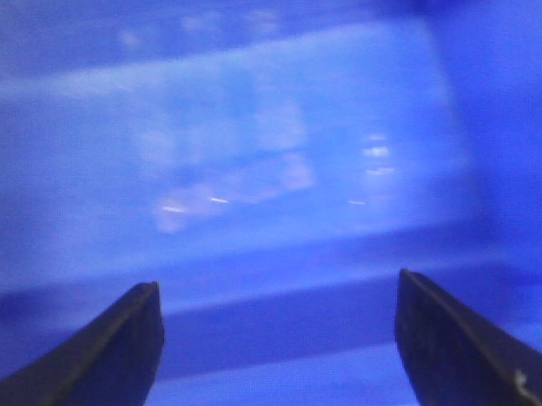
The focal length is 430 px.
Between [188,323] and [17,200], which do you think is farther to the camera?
[17,200]

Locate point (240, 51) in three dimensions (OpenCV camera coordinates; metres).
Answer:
(-0.026, -0.130, 0.364)

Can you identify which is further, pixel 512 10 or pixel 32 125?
pixel 32 125

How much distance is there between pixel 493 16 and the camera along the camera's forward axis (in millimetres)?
270

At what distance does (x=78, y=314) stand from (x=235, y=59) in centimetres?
23.7

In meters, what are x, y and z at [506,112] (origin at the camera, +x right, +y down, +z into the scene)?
(0.150, -0.058, 0.274)

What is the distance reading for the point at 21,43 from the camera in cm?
37.2

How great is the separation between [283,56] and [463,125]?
155 millimetres

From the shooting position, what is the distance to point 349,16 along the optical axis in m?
0.369

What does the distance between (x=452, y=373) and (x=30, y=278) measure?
326 mm

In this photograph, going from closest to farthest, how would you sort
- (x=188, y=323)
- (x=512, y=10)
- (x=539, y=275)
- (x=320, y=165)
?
(x=512, y=10) < (x=539, y=275) < (x=188, y=323) < (x=320, y=165)

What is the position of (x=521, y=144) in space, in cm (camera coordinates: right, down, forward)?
(15.4, -3.6, 26.4)

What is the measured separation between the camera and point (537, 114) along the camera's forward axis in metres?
0.246

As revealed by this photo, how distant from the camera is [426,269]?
30.9cm

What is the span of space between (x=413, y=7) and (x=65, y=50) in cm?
30.3

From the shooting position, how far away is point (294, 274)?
315 millimetres

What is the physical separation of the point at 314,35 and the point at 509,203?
0.204 meters

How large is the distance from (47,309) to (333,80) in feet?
0.939

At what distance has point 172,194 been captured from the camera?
0.336 meters

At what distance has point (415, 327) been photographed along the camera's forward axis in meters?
0.103

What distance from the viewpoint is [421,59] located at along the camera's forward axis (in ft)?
1.174

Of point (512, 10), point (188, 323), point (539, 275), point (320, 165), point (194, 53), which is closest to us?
point (512, 10)

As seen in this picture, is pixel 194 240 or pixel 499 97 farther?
pixel 194 240
